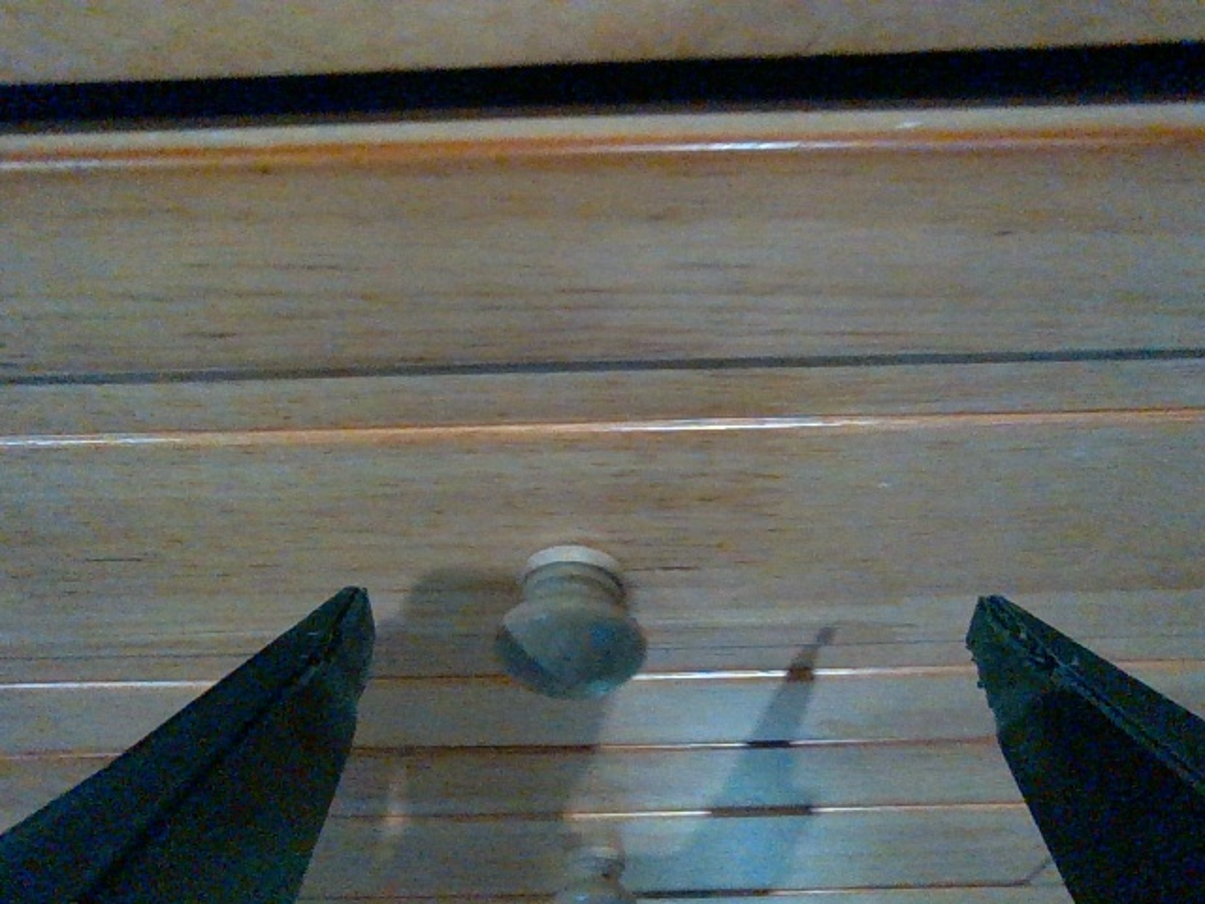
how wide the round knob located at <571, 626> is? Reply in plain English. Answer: The real width of the round knob located at <571, 626> is roughly 2.2 centimeters.
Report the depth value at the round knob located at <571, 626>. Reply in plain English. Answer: From where the picture was taken, the round knob located at <571, 626> is about 11.7 centimeters away.
